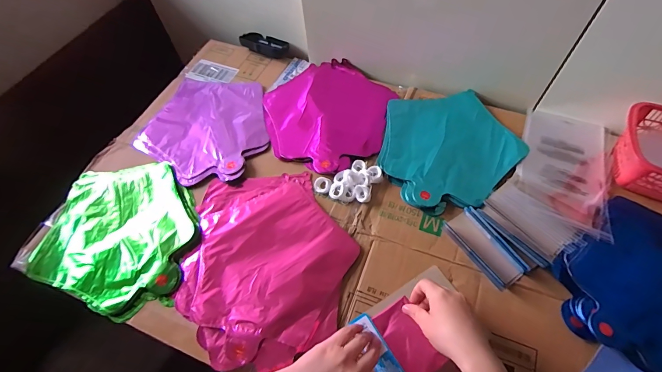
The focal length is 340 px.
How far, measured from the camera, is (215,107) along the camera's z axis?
689mm

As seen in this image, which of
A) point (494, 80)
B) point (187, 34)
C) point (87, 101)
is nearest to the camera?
point (494, 80)

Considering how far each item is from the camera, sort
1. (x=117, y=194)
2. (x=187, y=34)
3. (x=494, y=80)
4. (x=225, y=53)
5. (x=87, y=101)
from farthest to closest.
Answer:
(x=187, y=34), (x=87, y=101), (x=225, y=53), (x=494, y=80), (x=117, y=194)

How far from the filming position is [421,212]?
0.55 meters

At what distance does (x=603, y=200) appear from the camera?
54.7 cm

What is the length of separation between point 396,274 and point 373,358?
0.13 meters

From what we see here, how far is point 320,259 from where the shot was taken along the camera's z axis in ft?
1.66

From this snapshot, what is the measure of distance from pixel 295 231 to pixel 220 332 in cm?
17.2

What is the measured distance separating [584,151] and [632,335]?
1.003 feet

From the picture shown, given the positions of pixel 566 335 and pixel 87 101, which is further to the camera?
pixel 87 101

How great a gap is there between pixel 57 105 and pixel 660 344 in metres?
1.25

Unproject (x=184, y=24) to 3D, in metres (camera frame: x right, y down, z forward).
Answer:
(-0.457, -0.501, 1.070)

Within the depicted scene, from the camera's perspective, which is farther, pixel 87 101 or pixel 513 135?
pixel 87 101

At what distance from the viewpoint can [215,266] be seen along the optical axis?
513mm

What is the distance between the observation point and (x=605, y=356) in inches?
17.26

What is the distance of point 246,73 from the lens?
75.5 cm

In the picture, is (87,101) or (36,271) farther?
(87,101)

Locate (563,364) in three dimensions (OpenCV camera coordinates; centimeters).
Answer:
(29.3, 22.5, 43.4)

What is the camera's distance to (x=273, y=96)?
0.70 metres

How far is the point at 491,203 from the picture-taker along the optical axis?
21.10 inches

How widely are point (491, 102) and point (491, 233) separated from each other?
31.6cm

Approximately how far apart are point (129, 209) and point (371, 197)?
0.40 metres

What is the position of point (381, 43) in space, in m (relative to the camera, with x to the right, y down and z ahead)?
(0.098, -0.276, 0.668)
